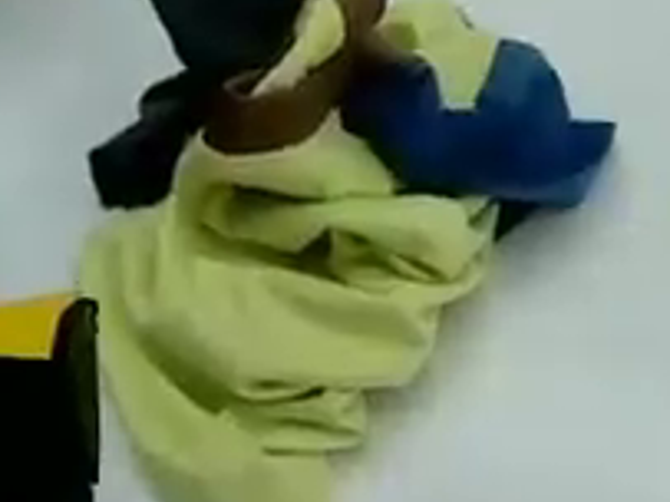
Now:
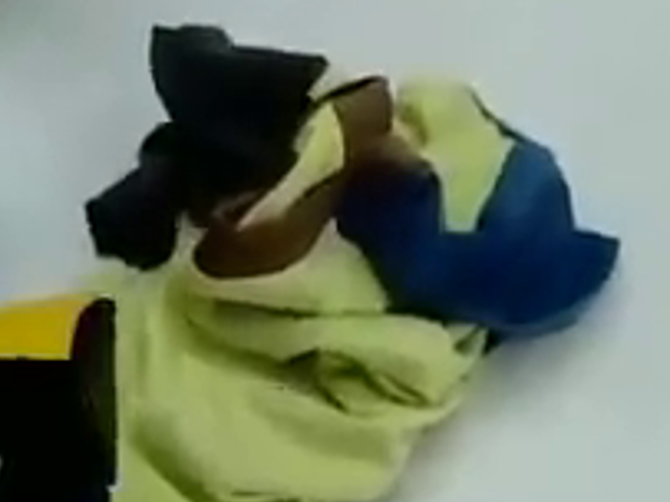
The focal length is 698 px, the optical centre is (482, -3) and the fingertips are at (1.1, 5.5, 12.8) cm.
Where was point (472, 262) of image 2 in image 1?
[475, 139]
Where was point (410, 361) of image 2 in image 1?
[424, 238]
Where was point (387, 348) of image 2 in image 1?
[400, 225]
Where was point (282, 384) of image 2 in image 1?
[297, 271]
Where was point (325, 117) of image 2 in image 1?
[323, 3]
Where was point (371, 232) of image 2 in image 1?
[372, 120]
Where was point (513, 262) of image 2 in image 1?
[515, 136]
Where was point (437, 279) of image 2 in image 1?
[442, 154]
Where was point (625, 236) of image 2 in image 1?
[619, 124]
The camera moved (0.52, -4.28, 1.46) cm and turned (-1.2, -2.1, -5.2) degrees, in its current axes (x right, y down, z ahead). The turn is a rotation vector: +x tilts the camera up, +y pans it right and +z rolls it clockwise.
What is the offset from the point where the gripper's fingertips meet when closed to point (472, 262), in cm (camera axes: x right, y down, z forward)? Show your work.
In image 1: (475, 139)
Lens distortion: too large to triangulate
Estimated depth ≈ 20.4 cm
Right of the camera ≈ -0.3 cm
Down from the camera ≈ 8.2 cm
Offset = (right, down, depth) − fingertips = (-0.3, 8.2, 20.4) − (1.1, 5.5, 12.8) = (-1.4, 2.7, 7.6) cm
Would closing now pinch that exact spot? no
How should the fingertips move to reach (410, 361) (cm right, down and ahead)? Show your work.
In image 1: (424, 238)
Lens distortion: too large to triangulate
Estimated depth ≈ 18.6 cm
Right of the camera ≈ -2.1 cm
Down from the camera ≈ 10.8 cm
Offset = (right, down, depth) − fingertips = (-2.1, 10.8, 18.6) − (1.1, 5.5, 12.8) = (-3.2, 5.3, 5.8) cm
Would closing now pinch that exact spot? no
